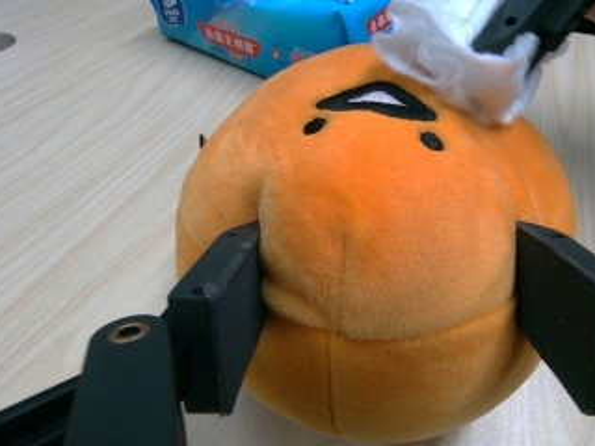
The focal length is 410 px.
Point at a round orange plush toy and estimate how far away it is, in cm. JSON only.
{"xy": [378, 270], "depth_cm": 7.4}
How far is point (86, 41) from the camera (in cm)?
33.1
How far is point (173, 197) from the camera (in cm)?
21.0
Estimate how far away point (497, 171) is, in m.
0.088
